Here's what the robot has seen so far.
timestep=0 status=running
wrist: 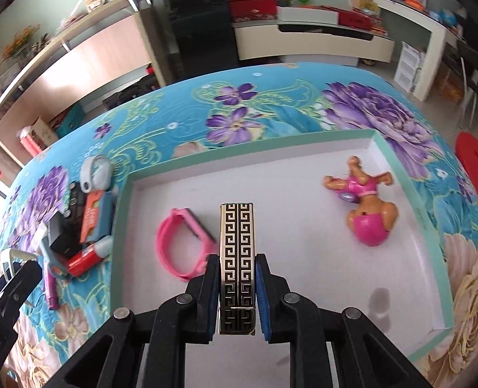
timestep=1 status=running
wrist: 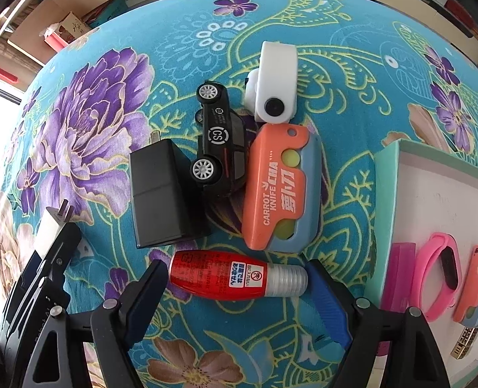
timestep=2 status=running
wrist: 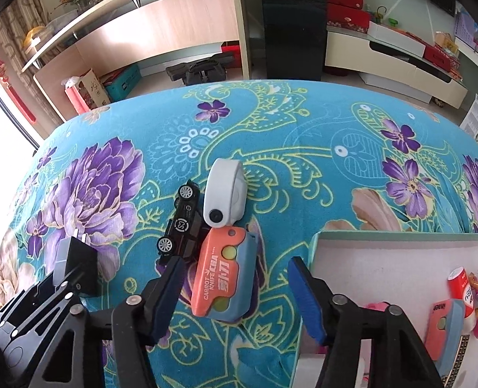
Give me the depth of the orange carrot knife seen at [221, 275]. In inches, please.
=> Seen from the camera, the orange carrot knife seen at [221, 275] lies at a depth of 5.2 inches.
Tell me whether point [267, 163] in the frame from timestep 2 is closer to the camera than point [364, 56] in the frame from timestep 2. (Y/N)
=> Y
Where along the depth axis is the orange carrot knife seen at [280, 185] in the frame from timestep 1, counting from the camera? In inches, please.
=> The depth of the orange carrot knife seen at [280, 185] in the frame from timestep 1 is 4.0 inches.
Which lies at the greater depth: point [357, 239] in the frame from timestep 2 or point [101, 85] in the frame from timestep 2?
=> Between point [101, 85] in the frame from timestep 2 and point [357, 239] in the frame from timestep 2, the one that lies farther from the camera is point [101, 85] in the frame from timestep 2.
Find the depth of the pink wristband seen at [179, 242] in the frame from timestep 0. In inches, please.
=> The distance between the lens and the pink wristband seen at [179, 242] in the frame from timestep 0 is 7.1 inches.
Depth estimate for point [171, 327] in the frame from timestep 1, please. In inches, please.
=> Point [171, 327] in the frame from timestep 1 sits 4.4 inches from the camera.
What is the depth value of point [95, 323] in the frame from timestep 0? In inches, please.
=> Point [95, 323] in the frame from timestep 0 is at a depth of 5.6 inches.
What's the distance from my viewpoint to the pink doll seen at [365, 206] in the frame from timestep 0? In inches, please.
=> The picture puts the pink doll seen at [365, 206] in the frame from timestep 0 at a depth of 5.6 inches.
